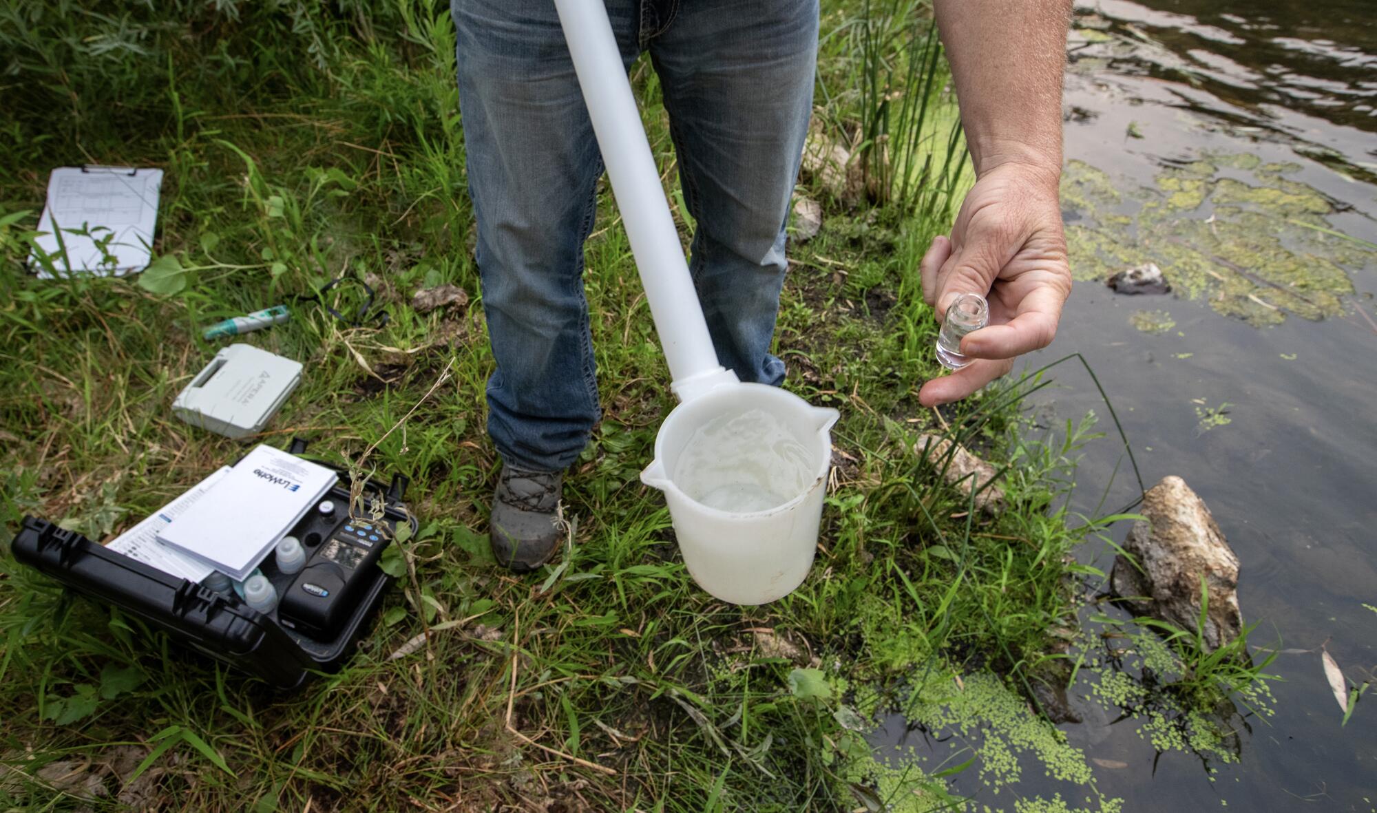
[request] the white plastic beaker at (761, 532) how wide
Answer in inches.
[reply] Around 5.9 inches.
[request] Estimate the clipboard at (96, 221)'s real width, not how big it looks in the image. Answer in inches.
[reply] Around 9.8 inches.
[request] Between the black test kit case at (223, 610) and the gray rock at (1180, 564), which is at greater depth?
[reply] The gray rock.
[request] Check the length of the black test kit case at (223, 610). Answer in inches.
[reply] Around 13.6 inches.
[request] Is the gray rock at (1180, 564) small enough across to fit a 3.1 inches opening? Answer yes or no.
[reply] No.
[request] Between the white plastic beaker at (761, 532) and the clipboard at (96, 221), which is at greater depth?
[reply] The clipboard.
